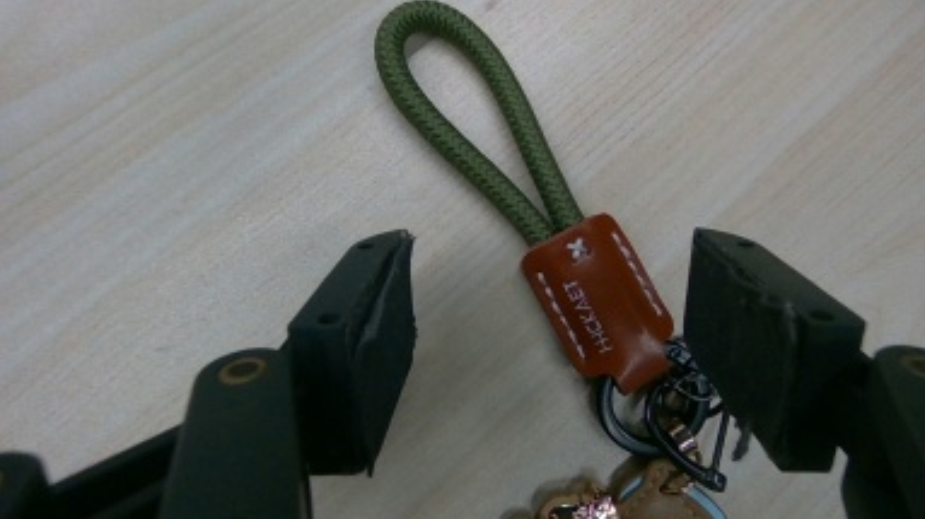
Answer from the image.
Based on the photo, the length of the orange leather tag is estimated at 4 cm.
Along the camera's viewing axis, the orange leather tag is 12 cm out.
